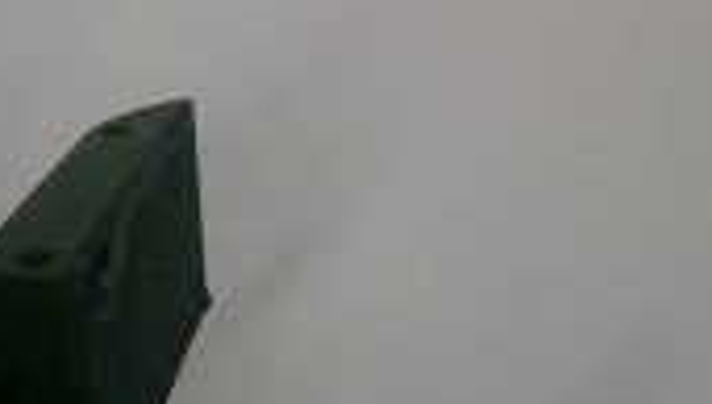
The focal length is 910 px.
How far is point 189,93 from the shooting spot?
0.561ft

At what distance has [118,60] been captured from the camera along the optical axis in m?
0.168

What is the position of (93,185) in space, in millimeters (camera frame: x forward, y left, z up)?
(83, 24, 2)

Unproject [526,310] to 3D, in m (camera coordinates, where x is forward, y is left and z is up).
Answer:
(0.180, -0.034, -0.021)

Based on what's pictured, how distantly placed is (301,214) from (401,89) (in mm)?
38

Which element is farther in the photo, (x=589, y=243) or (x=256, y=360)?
(x=589, y=243)

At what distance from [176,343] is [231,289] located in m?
0.062

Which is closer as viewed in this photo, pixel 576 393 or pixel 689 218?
pixel 576 393

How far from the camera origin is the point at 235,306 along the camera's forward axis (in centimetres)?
15.9

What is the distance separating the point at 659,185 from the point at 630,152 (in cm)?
1.0

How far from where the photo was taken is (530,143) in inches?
7.74

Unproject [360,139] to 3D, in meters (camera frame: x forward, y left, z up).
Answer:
(0.181, -0.001, 0.013)

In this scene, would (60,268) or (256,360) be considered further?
(256,360)

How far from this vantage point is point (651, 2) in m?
0.230

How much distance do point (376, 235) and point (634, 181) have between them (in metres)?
0.067

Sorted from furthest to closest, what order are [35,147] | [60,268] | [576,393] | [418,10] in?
1. [418,10]
2. [576,393]
3. [35,147]
4. [60,268]

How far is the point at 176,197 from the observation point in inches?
3.83

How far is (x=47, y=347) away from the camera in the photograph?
0.071m

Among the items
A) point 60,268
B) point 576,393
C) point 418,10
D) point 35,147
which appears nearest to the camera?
point 60,268

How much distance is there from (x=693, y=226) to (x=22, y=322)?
0.170 m

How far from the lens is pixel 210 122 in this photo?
0.170 m

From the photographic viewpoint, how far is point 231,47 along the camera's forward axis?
7.00 inches
